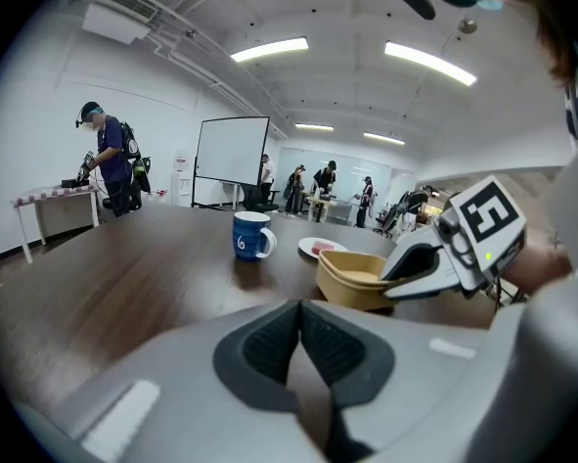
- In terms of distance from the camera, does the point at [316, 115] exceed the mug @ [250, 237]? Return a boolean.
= True
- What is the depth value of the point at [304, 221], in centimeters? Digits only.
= 74.1
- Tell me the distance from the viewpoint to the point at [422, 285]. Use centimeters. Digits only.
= 13.9
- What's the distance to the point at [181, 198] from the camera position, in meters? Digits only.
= 2.861
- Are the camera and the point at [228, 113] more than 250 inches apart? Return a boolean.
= False
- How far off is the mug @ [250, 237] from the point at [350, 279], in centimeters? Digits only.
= 19.1
